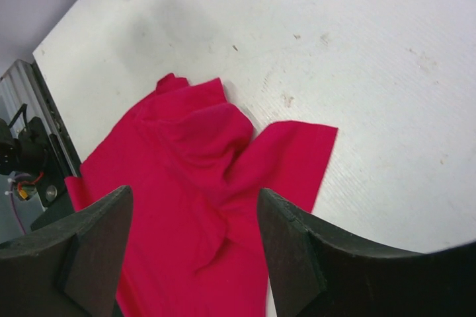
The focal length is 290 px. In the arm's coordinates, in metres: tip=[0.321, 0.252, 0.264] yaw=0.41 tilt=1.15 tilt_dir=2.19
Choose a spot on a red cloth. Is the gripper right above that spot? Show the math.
Red cloth: at (177, 151)
Where the gripper would land: (279, 213)
Gap right in the picture ≈ -0.097 m
Gap up in the picture ≈ 0.070 m
Picture right, in the arm's axes = (cos(yaw), sin(yaw)) = (cos(0.41), sin(0.41)) = (0.917, 0.399)
Picture up, in the arm's axes = (-sin(yaw), cos(yaw)) = (-0.399, 0.917)
Move = gap right · picture right + gap up · picture up = -0.097 · (0.917, 0.399) + 0.070 · (-0.399, 0.917) = (-0.117, 0.025) m
Target = tip + move = (0.321, 0.252) + (-0.117, 0.025) = (0.204, 0.277) m
Distance to move = √((-0.117)² + 0.025²) = 0.120 m
Lined up (within 0.02 m)? 0.120 ≥ 0.02, so no
